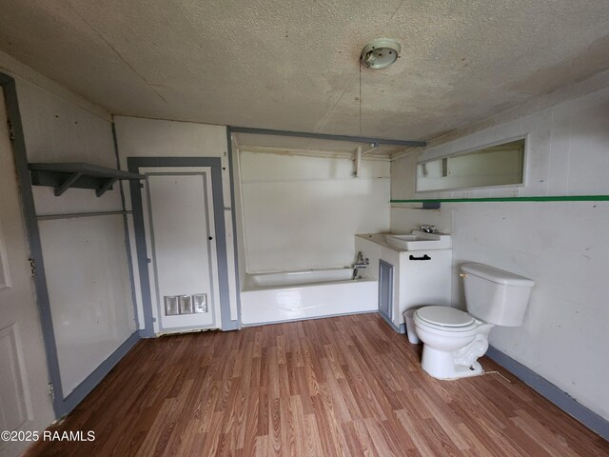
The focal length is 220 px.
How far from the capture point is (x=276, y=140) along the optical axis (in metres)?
2.50

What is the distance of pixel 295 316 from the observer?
7.97 feet

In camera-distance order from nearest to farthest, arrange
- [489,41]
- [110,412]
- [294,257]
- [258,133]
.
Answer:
1. [489,41]
2. [110,412]
3. [258,133]
4. [294,257]

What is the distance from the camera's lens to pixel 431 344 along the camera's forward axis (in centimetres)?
162

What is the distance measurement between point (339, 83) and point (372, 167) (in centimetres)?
199

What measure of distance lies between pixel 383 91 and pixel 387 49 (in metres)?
0.45

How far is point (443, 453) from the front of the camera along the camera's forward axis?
1146 millimetres

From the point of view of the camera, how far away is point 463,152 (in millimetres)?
2139

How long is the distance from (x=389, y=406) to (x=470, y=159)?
233 cm

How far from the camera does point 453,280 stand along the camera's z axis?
2.20 meters

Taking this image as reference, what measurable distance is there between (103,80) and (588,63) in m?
2.68

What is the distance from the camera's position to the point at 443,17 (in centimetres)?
87

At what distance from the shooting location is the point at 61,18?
0.90 meters

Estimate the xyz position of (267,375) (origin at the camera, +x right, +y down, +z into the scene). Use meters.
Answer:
(-0.28, 1.11, 1.68)

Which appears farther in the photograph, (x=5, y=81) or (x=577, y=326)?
(x=577, y=326)

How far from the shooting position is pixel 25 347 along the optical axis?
1.18 meters

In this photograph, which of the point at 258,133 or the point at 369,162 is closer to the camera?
the point at 258,133

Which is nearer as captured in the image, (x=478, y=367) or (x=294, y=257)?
(x=478, y=367)

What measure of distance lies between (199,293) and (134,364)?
69 centimetres

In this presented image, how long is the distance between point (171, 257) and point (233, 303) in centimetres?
74

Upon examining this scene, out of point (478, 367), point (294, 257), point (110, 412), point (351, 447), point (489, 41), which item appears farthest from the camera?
point (294, 257)

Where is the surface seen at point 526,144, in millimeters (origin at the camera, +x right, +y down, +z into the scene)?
(1587, -602, 1596)

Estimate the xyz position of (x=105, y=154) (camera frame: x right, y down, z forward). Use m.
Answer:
(-1.64, -0.61, 1.84)
